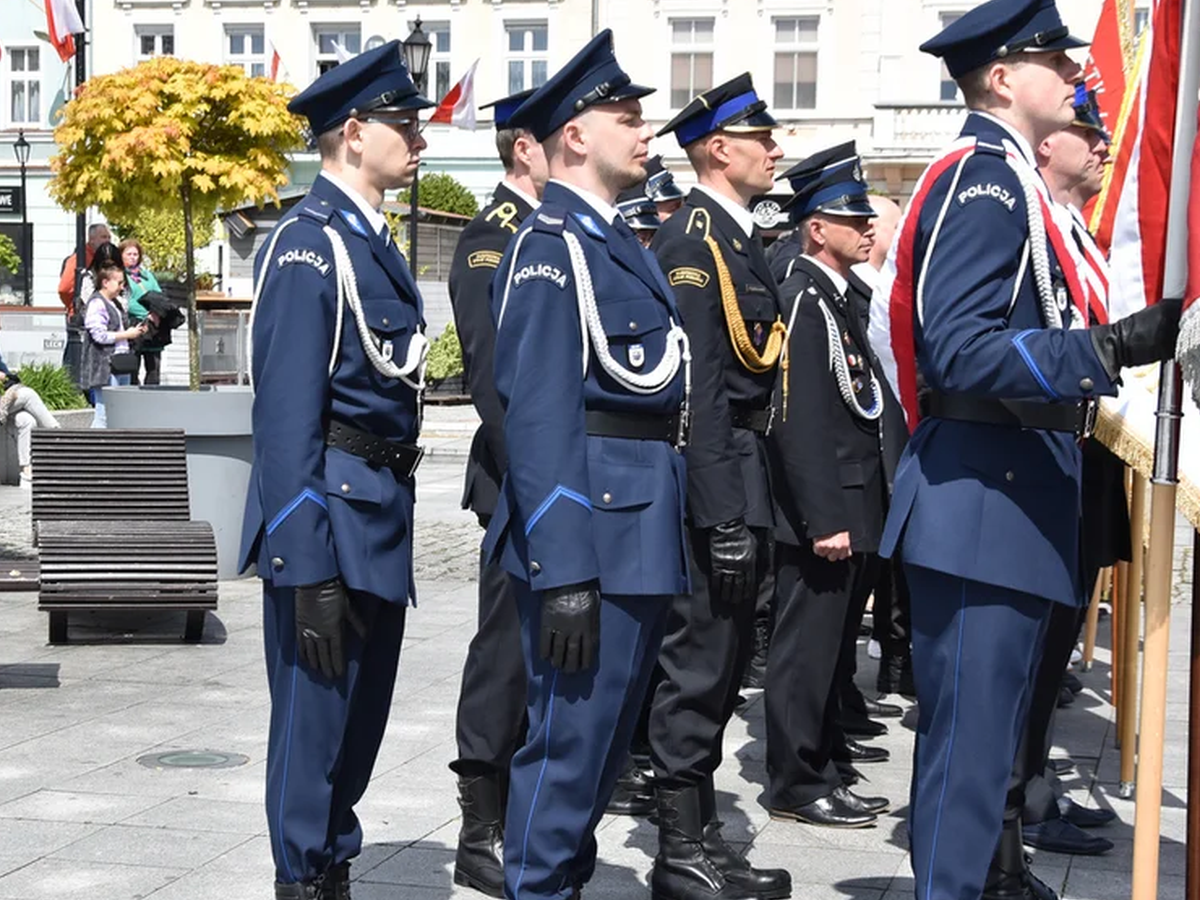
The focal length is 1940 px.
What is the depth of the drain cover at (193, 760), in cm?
666.8
